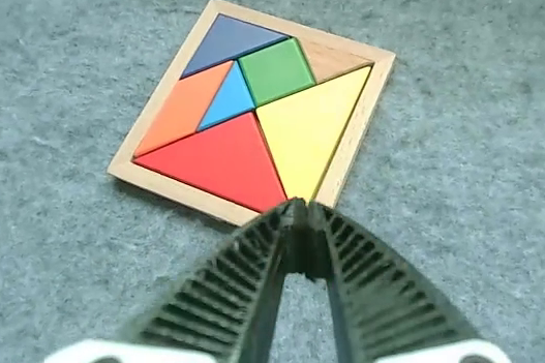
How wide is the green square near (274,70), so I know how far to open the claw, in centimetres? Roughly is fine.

4 centimetres

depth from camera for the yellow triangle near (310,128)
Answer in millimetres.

250 millimetres

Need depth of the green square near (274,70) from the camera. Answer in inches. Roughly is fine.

10 inches

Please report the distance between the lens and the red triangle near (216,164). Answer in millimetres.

245 millimetres

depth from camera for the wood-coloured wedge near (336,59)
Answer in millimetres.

267 millimetres

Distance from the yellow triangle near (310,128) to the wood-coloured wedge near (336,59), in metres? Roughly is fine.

0.05 metres

